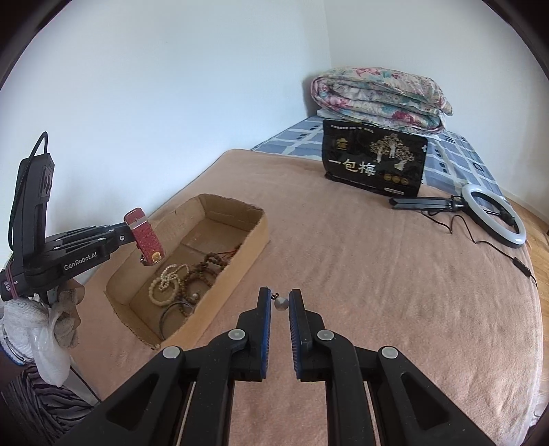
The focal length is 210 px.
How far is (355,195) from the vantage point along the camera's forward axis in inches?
17.39

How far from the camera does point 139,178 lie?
0.433m

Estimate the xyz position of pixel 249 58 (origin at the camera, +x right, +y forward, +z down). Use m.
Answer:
(-0.096, 0.558, -0.659)

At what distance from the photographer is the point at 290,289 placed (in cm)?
29.7

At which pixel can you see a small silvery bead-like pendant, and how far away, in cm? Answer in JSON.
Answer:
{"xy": [281, 303], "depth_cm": 11.9}

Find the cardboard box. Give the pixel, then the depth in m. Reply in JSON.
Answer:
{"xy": [256, 237], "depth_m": 0.312}

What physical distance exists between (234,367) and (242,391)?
19.7 cm

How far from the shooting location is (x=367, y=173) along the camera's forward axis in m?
0.419

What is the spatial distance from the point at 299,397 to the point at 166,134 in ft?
1.998

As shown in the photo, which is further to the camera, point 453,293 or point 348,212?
point 348,212

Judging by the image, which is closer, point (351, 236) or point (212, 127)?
point (351, 236)

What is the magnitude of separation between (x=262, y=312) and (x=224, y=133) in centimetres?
67.5

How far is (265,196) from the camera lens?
1.541 ft

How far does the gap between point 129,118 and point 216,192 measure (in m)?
0.299

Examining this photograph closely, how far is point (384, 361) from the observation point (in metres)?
0.056

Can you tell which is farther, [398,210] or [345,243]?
[398,210]

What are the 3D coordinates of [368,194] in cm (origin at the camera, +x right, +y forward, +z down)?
(21.0, 44.0, -10.0)

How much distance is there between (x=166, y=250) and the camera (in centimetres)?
35.8

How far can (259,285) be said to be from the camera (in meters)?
0.306
